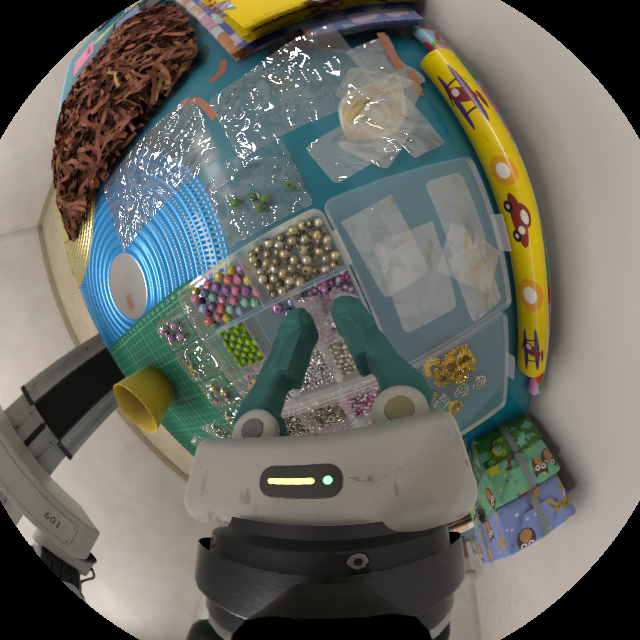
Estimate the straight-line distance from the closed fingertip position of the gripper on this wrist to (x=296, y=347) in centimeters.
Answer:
3.0

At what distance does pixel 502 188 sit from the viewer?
4.13 inches

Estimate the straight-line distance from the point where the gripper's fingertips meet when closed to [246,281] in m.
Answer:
0.073

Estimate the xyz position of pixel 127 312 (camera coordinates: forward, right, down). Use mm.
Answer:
(194, -229, -9)

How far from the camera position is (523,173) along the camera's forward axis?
84mm

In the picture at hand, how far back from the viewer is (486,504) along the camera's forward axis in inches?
5.89

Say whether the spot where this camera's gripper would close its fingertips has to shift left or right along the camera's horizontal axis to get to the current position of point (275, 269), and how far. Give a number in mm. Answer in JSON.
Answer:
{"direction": "left", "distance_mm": 34}

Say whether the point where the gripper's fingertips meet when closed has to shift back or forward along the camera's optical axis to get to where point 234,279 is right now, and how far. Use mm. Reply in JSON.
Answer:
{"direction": "forward", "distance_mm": 36}

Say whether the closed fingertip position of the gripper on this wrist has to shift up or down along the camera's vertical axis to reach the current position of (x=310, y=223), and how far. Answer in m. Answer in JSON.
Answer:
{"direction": "up", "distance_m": 0.065}

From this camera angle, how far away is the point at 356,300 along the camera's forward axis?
0.109 metres

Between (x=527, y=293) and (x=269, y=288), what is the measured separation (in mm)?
216

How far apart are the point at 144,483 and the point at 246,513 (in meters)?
2.776

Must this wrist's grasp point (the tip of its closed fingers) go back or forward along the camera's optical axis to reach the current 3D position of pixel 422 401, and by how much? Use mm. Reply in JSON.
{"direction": "back", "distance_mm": 64}

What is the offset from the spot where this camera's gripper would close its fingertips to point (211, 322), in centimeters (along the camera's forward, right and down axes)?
(4.6, -9.3, 0.3)

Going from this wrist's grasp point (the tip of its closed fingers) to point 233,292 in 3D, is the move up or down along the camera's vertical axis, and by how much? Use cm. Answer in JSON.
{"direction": "up", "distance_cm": 2.0}

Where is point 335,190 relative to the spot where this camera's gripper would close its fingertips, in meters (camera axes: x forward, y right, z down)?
(0.017, 0.009, -0.092)

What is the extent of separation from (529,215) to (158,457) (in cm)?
298.1

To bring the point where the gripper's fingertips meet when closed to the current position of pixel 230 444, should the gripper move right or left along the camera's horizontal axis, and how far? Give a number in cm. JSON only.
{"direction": "left", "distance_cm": 2.7}

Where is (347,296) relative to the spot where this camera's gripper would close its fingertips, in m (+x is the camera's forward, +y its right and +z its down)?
(-0.013, 0.011, -0.011)

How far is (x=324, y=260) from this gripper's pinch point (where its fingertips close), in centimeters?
5.0
